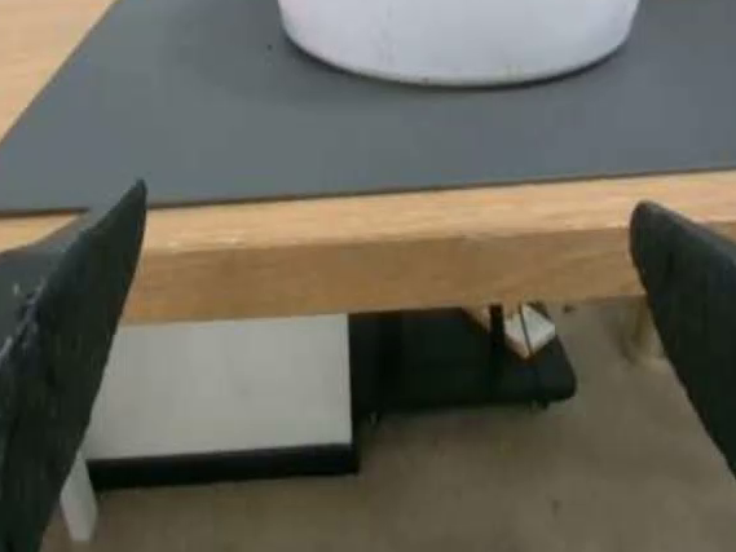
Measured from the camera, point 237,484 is 117 cm away.
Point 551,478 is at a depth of 118 cm.
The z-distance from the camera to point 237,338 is 106 cm.
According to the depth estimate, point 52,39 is 39 cm from the camera.
